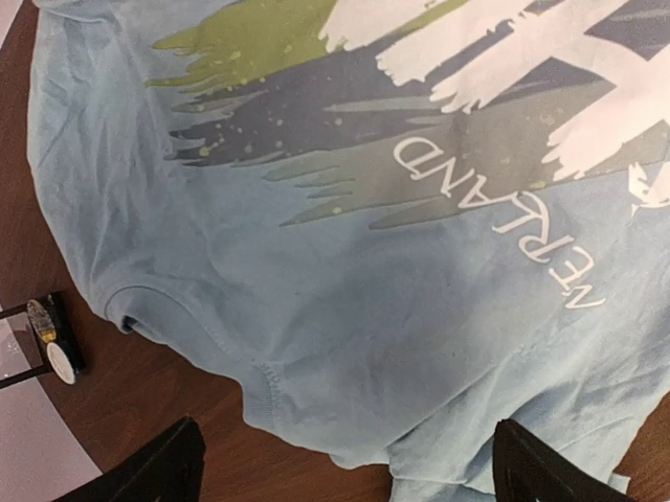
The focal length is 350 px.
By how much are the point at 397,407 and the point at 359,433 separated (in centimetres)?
2.0

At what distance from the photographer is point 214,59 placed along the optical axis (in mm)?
144

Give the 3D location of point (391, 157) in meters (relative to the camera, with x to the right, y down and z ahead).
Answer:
(0.019, -0.041, 0.133)

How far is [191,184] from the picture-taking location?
0.523ft

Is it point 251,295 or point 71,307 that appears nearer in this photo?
point 251,295

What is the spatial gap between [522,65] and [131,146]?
197 millimetres

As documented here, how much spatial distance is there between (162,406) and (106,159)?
169 mm

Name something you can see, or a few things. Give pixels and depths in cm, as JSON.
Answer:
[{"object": "small black case", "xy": [52, 324], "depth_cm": 22.3}, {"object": "small round silvery disc", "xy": [61, 364], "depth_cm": 22.9}, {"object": "sleeve hem", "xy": [261, 377], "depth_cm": 14.6}]

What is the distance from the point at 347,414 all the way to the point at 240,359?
0.052 meters

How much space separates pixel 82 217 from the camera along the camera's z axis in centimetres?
17.8

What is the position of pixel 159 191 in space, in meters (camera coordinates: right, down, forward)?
(-0.098, -0.037, 0.167)

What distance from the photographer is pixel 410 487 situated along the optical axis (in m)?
0.140

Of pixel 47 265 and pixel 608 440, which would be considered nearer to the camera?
pixel 608 440

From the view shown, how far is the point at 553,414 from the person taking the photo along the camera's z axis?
0.394 feet

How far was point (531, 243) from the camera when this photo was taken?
10.2 centimetres

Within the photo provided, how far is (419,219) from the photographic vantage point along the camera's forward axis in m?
0.125

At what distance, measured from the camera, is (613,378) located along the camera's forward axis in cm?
11.3

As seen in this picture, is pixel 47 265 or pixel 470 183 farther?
pixel 47 265
